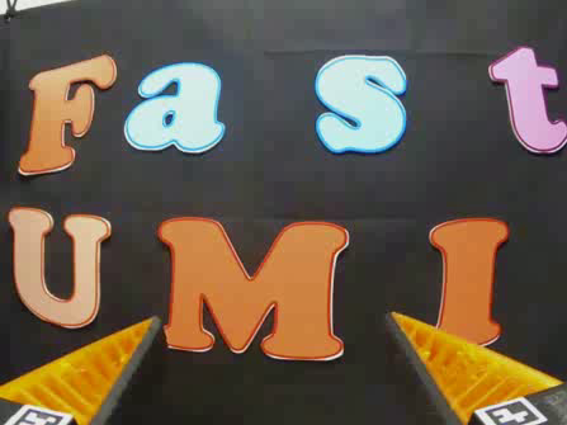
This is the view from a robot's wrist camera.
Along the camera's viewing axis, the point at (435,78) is 878 millimeters out.
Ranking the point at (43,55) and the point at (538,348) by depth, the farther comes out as the point at (43,55).
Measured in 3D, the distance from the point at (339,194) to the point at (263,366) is 439 millimeters.
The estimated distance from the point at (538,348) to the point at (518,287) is 184 millimeters.
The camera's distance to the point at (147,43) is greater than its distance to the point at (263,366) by 166 millimeters.
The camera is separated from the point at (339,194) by 855 millimeters.
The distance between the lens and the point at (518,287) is 792 millimeters.
